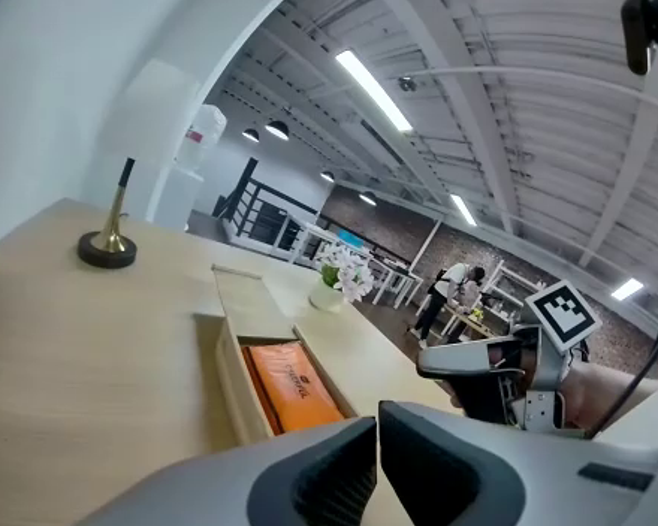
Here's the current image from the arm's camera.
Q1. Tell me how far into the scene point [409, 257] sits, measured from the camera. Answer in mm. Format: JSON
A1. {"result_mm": 5206}

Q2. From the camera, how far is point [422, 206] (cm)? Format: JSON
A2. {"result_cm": 522.9}

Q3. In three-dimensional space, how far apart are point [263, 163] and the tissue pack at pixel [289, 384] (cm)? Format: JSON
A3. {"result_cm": 599.0}

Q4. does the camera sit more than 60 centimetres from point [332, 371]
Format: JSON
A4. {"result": false}

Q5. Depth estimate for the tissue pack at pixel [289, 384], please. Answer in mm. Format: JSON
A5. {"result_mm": 240}

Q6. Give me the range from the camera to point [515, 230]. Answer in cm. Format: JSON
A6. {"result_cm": 367.4}

